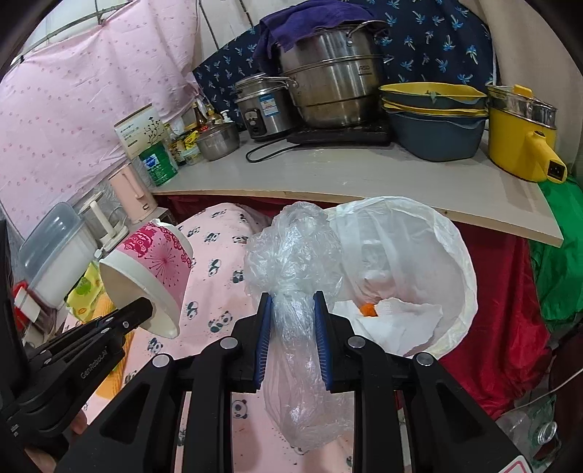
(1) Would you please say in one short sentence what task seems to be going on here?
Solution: A clear plastic bag is being handled near a round bin, perhaps to line it or throw the bag away.
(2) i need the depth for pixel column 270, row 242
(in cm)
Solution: 13.3cm
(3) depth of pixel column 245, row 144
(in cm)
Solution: 83.8cm
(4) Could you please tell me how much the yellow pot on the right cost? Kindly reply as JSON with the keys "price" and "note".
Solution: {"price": null, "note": "The price can't be told from the photo."}
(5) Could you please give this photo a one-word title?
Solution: Kitchen
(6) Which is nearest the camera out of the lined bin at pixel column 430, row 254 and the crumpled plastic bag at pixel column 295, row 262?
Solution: the crumpled plastic bag
